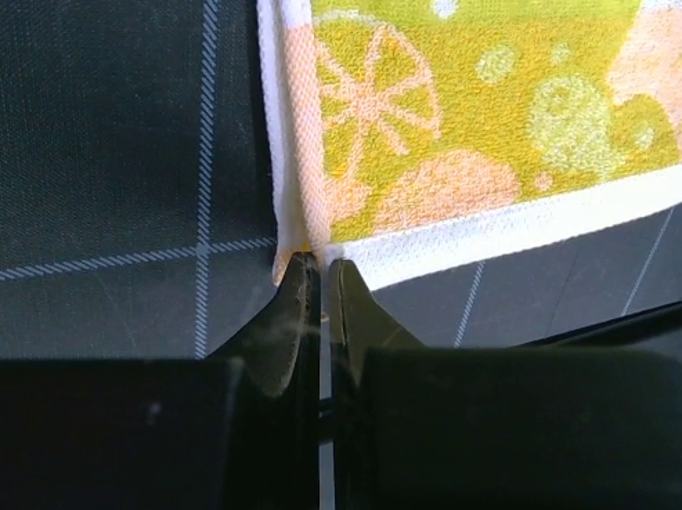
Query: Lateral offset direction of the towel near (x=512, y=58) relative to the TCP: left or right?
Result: Compared with the jaws, the towel near (x=512, y=58) is off to the right.
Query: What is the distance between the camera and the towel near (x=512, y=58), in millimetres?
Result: The distance from the camera to the towel near (x=512, y=58) comes out to 155 millimetres.
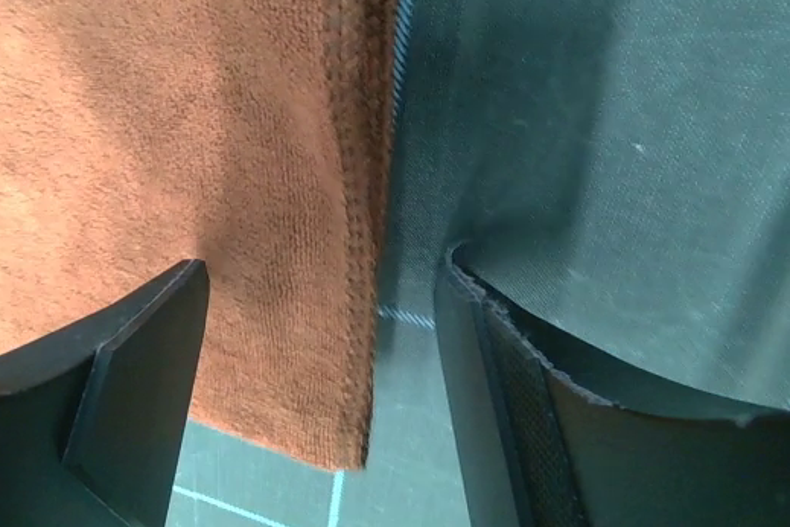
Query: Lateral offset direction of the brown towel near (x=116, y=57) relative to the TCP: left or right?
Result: Compared with the jaws, the brown towel near (x=116, y=57) is off to the left.
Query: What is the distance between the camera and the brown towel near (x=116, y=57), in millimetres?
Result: The distance from the camera to the brown towel near (x=116, y=57) comes out to 139 millimetres.
